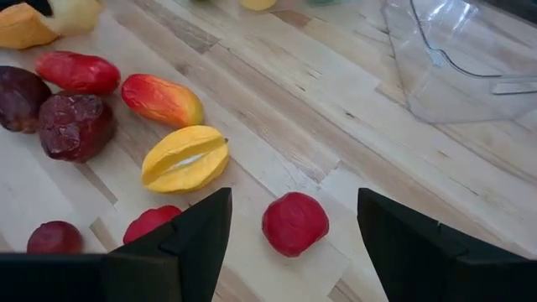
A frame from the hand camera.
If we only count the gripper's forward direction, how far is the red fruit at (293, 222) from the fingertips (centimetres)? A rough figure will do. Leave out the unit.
12
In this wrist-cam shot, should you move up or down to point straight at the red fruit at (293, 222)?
down
